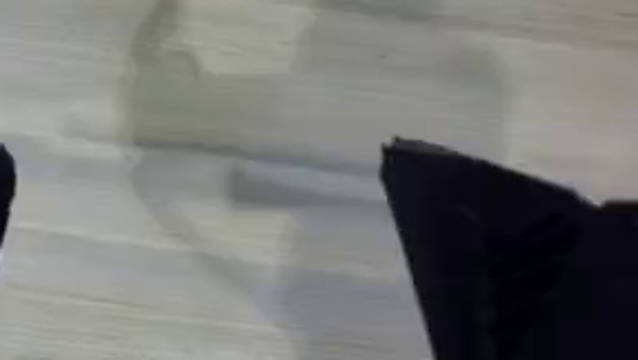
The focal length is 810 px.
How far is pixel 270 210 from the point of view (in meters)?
0.459

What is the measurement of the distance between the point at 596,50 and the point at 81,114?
281mm

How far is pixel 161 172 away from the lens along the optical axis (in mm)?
445

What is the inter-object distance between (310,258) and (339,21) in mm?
134

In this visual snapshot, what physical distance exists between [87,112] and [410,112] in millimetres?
176

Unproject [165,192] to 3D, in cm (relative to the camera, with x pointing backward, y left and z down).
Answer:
(-44.8, 8.5, 0.7)

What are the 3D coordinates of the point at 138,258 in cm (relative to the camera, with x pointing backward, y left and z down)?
(-45.5, 10.2, 4.5)

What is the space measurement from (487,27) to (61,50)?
0.755ft

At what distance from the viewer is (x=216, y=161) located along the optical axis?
1.469 feet

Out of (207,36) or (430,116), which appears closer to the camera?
(207,36)

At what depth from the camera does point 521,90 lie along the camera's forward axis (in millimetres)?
461

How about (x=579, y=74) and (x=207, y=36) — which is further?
(x=579, y=74)

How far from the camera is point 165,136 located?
44.0 cm

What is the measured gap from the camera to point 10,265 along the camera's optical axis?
445 mm

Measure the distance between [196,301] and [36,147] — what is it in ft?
0.412

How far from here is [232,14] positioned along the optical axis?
0.429 meters

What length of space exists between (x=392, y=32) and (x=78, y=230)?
0.204 metres

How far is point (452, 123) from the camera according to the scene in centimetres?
46.1

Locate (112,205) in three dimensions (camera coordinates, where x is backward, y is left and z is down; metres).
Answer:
(-0.445, 0.115, 0.015)

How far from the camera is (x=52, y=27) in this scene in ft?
1.368

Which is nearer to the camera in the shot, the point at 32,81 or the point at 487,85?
the point at 32,81
